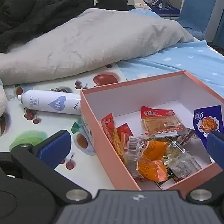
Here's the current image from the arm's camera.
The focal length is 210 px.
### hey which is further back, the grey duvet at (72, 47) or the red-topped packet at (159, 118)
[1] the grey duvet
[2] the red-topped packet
1

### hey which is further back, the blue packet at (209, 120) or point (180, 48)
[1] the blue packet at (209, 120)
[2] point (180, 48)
2

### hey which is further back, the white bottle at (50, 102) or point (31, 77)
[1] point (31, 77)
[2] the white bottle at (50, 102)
1

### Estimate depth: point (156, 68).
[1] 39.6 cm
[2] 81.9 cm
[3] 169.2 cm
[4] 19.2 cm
2

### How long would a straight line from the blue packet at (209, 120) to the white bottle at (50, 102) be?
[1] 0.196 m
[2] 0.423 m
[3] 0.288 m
2

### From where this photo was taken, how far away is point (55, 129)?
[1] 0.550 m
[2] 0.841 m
1

